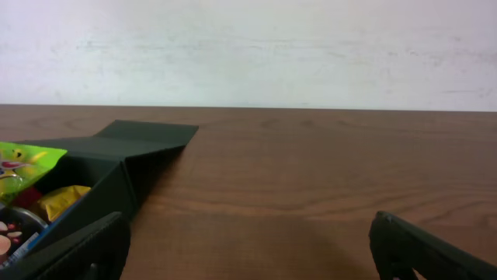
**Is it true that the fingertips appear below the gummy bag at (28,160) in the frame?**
yes

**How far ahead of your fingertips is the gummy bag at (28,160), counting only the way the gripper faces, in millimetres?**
about 151 millimetres

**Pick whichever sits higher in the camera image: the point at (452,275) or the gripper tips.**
the gripper tips

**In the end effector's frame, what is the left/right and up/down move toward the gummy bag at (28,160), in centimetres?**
left 22.5 centimetres / down 5.6 centimetres

